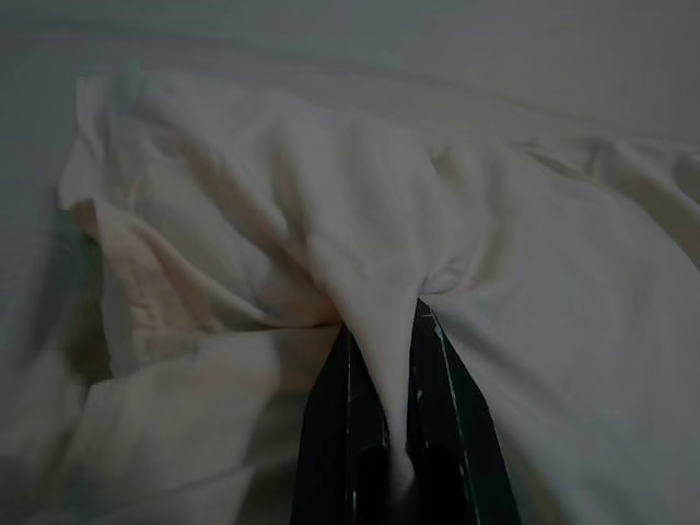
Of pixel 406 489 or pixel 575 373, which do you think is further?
pixel 575 373

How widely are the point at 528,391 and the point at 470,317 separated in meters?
0.023

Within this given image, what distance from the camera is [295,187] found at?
129mm

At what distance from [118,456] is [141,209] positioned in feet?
0.262

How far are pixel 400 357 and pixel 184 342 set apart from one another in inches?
2.73

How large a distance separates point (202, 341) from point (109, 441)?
0.105 feet

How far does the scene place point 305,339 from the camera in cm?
10.6

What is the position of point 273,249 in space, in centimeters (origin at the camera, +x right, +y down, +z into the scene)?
(-2.2, -0.3, 12.4)

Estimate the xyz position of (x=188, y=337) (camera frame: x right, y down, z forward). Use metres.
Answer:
(-0.046, 0.021, 0.122)

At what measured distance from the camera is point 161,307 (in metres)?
0.127

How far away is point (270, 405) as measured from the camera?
0.317 ft

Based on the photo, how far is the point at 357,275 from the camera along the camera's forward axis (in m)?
0.098

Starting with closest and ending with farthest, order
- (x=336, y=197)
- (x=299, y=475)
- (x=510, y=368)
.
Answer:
1. (x=299, y=475)
2. (x=510, y=368)
3. (x=336, y=197)

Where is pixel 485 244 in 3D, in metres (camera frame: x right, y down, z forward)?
(0.042, -0.006, 0.143)

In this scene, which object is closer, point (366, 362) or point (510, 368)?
point (366, 362)

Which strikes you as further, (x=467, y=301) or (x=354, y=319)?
(x=467, y=301)

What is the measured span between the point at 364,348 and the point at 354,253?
3.3 cm

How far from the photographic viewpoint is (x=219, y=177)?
139 mm

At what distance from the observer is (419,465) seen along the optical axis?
69mm

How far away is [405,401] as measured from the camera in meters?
0.074

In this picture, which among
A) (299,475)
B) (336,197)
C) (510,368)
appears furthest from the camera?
(336,197)

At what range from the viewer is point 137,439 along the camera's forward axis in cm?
9.1

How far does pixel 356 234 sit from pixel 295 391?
0.041 metres
